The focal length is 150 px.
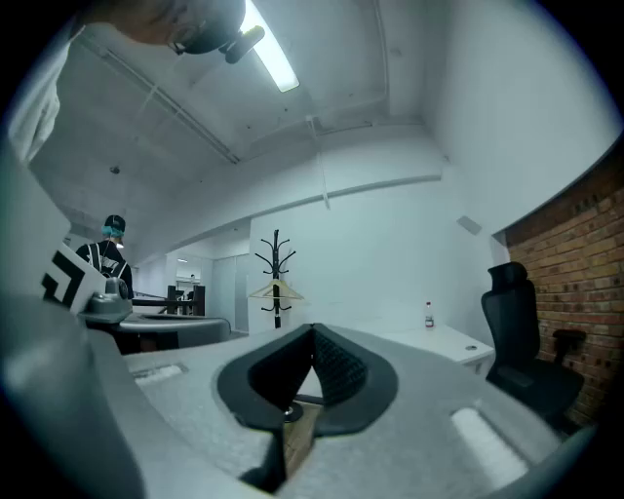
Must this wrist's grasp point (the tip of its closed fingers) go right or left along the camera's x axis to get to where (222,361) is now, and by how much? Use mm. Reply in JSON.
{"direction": "left", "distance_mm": 34}

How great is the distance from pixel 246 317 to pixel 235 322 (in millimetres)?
503

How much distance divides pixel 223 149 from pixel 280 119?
45.80 inches

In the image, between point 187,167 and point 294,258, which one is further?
point 187,167

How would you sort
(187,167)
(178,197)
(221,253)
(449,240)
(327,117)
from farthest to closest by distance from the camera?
(221,253) → (178,197) → (187,167) → (327,117) → (449,240)

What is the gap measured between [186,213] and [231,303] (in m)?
2.90

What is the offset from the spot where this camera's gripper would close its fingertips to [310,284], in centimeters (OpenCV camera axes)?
(-1.6, 30.6, 133.7)

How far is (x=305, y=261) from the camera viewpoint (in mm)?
1528

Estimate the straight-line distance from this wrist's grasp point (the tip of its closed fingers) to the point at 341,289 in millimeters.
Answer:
1289

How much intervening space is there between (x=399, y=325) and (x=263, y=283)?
4.745ft

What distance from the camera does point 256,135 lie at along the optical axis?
6.702 feet

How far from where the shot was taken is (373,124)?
1.58 meters

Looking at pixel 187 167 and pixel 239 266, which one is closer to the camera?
pixel 187 167

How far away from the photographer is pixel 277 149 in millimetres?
2164

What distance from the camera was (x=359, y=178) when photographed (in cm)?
148.8

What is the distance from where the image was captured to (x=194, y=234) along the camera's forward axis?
2.43 m

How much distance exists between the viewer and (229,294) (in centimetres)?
423.7

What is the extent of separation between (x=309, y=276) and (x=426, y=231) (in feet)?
3.98

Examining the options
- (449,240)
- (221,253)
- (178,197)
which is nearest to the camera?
(449,240)

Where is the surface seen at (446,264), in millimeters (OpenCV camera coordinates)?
(1169, 145, 1032)

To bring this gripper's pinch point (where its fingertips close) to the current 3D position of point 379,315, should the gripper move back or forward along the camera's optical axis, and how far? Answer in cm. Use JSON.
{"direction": "forward", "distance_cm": 103.4}

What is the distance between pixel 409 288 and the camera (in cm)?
110.9

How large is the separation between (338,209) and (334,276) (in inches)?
28.23

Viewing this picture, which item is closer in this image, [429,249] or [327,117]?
[429,249]

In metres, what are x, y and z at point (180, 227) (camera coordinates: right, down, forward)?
(-3.135, -0.489, 2.798)

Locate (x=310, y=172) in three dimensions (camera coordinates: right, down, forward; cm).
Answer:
(-3.0, -97.5, 176.3)

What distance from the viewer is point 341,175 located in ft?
5.18
